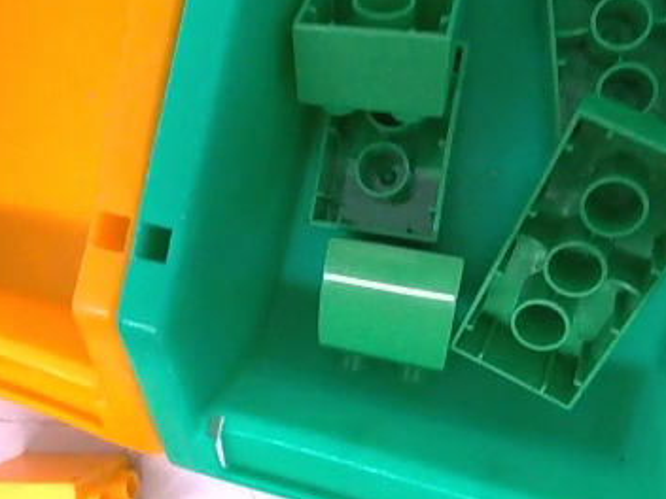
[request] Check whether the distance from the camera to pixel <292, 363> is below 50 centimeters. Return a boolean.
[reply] True
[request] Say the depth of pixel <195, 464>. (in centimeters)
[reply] 17.7
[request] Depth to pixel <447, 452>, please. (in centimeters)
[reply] 17.0
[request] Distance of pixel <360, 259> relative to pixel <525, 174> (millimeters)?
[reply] 53
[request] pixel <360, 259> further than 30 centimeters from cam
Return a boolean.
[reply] False
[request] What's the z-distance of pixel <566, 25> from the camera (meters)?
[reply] 0.180
